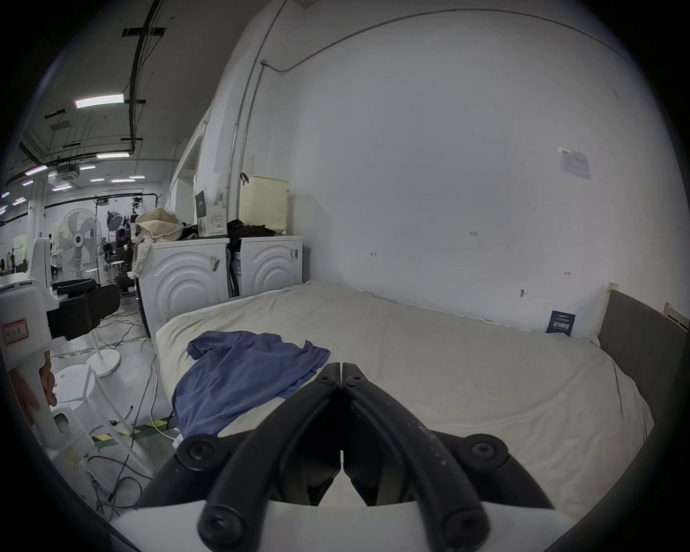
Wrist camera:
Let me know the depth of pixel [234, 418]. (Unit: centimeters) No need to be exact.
About 33 cm

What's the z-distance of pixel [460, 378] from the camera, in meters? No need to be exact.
About 0.48 m

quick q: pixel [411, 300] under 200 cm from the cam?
Yes

